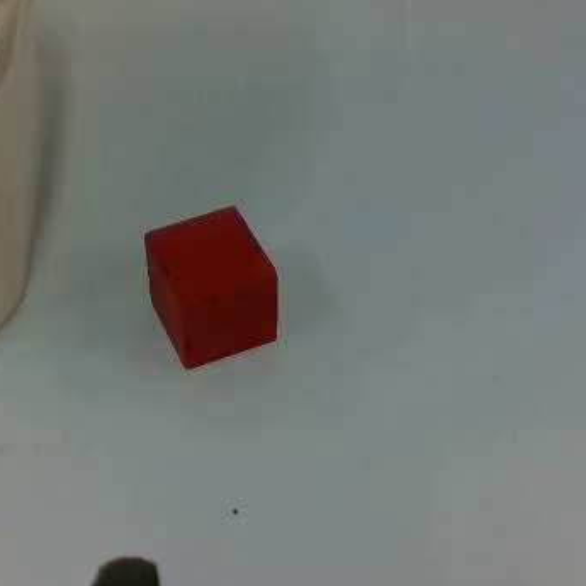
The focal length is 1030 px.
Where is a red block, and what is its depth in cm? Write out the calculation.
Pixel: (209, 269)
Opposite edges: (191, 219), (236, 353)
Apparent size = sqrt((236 - 191)^2 + (353 - 219)^2) = 141 px
Actual size ≈ 6.8 cm
Distance from the camera = focal length * actual size / apparent size = 1030 * 6.8 / 141 = 49.7 cm
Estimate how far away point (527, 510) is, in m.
0.442
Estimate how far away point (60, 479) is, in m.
0.461
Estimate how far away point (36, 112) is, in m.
0.571
